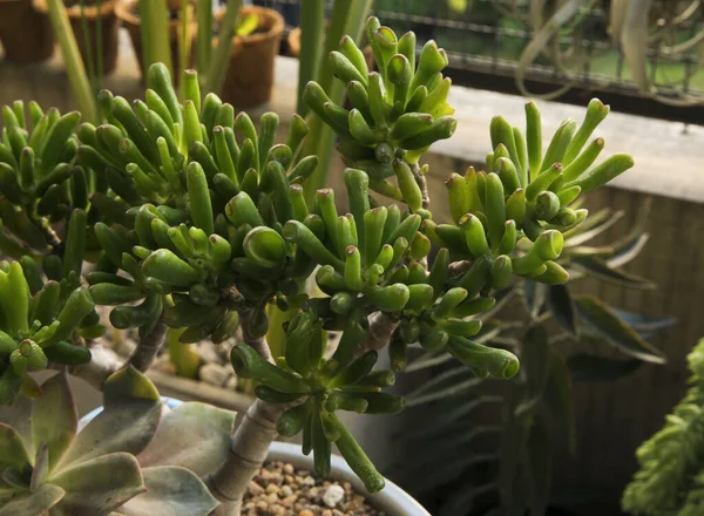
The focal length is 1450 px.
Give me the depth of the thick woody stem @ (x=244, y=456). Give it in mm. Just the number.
634
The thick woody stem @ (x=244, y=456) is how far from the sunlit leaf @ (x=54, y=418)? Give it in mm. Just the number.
85
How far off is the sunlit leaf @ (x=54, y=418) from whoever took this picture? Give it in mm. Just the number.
637
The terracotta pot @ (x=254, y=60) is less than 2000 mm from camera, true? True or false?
true
